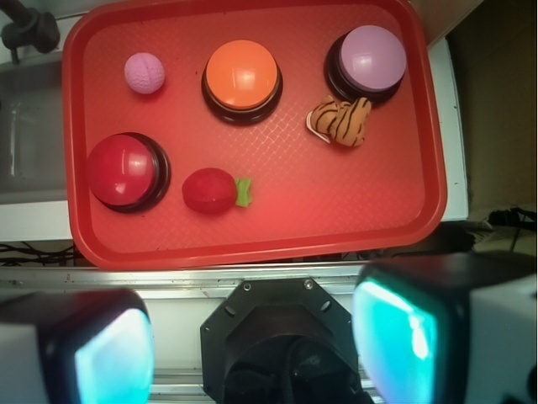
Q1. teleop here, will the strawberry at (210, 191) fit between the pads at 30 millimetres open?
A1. no

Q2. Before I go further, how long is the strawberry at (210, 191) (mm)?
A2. 66 millimetres

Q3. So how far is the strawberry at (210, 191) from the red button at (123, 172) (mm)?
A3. 86 millimetres

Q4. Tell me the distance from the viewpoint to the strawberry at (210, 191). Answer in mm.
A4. 263 millimetres

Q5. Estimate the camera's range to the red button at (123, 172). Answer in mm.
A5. 263 millimetres

